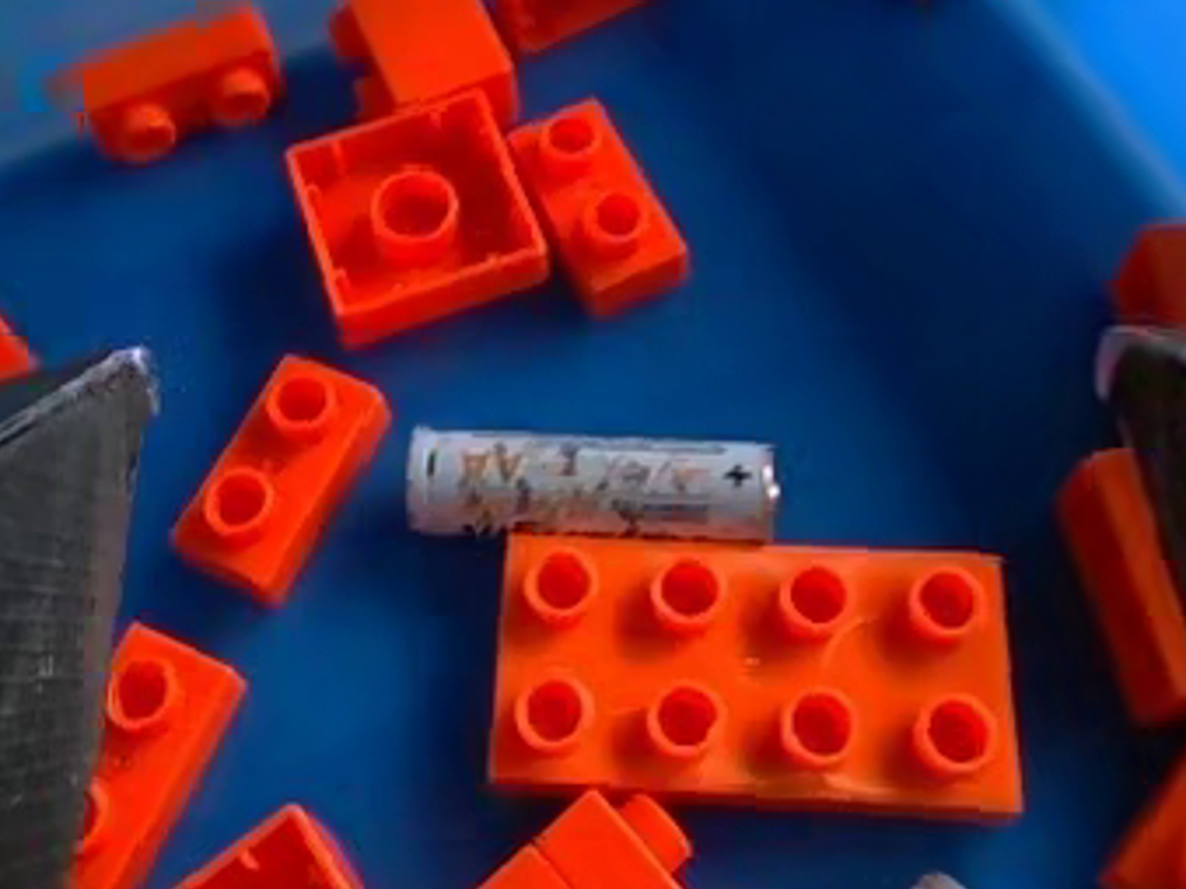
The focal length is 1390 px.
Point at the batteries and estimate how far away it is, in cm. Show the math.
Location: (589, 481)
Opposite edges: (407, 480), (777, 489)
Size in pixels = √((777 − 407)² + (489 − 480)²) = 370 px
Actual size ≈ 4.7 cm
Distance from the camera = focal length × actual size ÷ size in pixels = 1390 × 4.7 ÷ 370 = 17.7 cm
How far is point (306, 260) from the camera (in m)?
0.210
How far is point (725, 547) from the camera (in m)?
0.172
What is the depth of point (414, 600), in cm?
18.2
